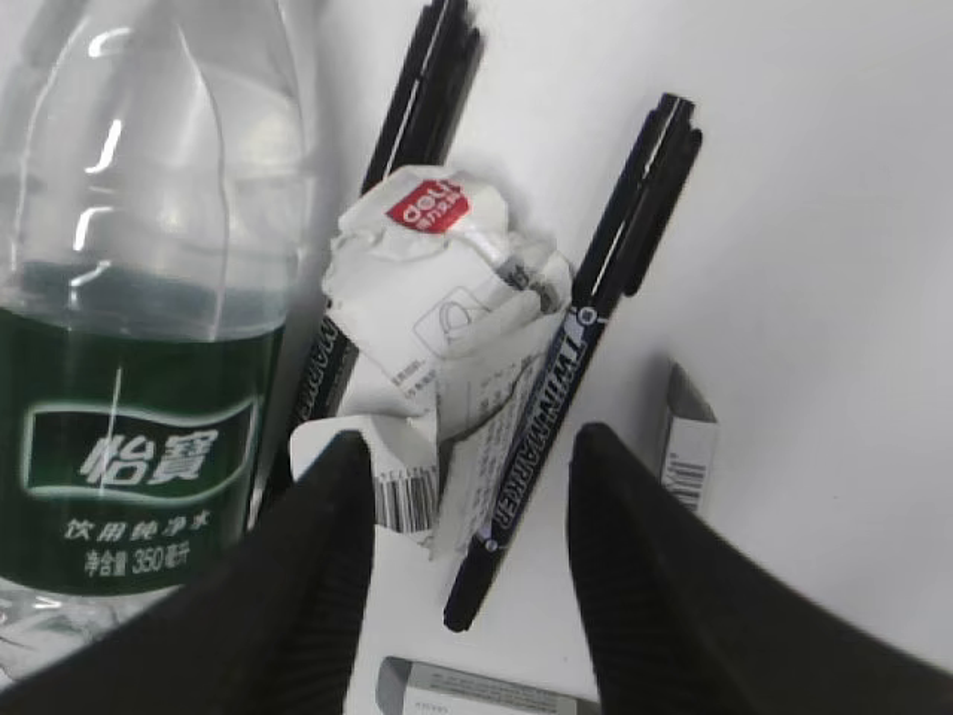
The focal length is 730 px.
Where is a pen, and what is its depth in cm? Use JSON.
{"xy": [590, 326], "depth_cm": 16.1}
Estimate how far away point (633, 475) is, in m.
0.100
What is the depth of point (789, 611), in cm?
7.0
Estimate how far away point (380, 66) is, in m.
0.162
